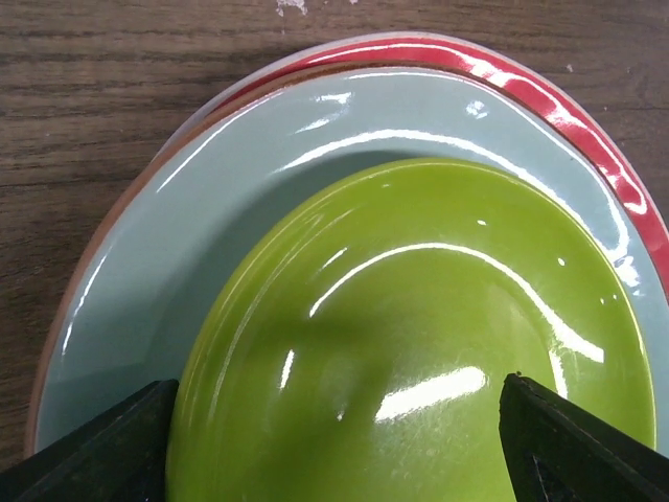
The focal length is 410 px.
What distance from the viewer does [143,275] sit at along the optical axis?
0.090m

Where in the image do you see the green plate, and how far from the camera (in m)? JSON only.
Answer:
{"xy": [418, 335], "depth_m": 0.128}

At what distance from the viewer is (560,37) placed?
0.249m

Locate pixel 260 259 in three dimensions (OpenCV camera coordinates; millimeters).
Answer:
(-18, 1, 93)

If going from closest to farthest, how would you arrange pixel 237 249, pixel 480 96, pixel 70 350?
1. pixel 70 350
2. pixel 237 249
3. pixel 480 96

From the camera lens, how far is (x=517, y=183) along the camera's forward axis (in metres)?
0.127

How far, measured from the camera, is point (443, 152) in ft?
0.421

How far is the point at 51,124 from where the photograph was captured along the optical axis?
0.128 meters

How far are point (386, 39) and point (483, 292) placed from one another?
0.284 ft

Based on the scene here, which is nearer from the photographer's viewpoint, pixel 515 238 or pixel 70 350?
pixel 70 350

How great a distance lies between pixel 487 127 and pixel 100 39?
0.134 m

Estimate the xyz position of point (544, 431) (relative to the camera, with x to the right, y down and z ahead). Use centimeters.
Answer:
(3.8, 3.2, 7.4)

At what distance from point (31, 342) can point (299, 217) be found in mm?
88

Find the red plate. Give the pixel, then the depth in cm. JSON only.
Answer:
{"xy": [585, 115], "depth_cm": 15.4}

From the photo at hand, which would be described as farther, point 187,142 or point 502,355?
point 502,355

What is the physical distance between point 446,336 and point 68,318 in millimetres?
103

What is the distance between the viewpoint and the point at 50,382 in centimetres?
8.0

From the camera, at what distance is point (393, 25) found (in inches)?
7.67

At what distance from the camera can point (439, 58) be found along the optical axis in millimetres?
134

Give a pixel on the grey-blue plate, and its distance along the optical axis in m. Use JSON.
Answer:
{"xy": [209, 209], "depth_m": 0.097}
